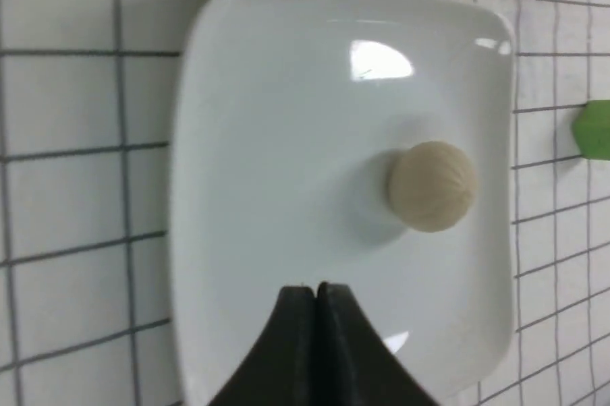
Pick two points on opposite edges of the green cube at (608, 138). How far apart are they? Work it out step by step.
Physical size ≈ 4.7 cm
Edge pixels: (608, 100), (608, 160)
Size in pixels = 160 - 100 = 60 px
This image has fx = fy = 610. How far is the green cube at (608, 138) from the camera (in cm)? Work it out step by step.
Distance from the camera = focal length · physical size / size in pixels = 610 · 4.7 / 60 = 47.8 cm
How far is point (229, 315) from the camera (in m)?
0.29
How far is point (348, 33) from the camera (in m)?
0.32
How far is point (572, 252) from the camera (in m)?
0.49
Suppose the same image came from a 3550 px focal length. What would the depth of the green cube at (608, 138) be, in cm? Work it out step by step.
Distance from the camera = focal length · physical size / size in pixels = 3550 · 4.7 / 60 = 278.1 cm
